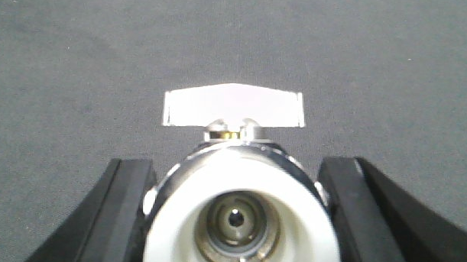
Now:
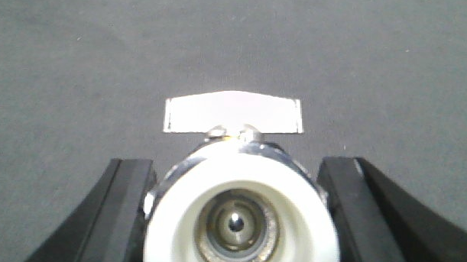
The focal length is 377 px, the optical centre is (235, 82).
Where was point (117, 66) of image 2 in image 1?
[108, 76]
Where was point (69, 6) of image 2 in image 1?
[60, 12]
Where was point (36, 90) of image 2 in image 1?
[23, 103]
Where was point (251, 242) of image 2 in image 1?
moved
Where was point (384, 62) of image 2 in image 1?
[386, 71]
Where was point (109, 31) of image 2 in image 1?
[101, 39]
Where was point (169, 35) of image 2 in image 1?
[163, 43]
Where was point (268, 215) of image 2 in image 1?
moved
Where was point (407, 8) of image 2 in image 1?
[409, 14]
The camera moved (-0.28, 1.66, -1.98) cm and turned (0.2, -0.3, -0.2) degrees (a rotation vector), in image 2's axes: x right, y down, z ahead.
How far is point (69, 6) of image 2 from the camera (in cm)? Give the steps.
In image 1: (60, 12)
Lens distortion: small
With the camera's turn undone = (60, 12) rotated by (-0.2, 0.3, 0.2) degrees = (63, 13)
Disparity in y = 13 - 6 = 7 px, too small to triangulate
Depth: about 65.6 cm
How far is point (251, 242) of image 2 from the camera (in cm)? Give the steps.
In image 1: it moved, so can't triangulate
Depth: about 10.2 cm
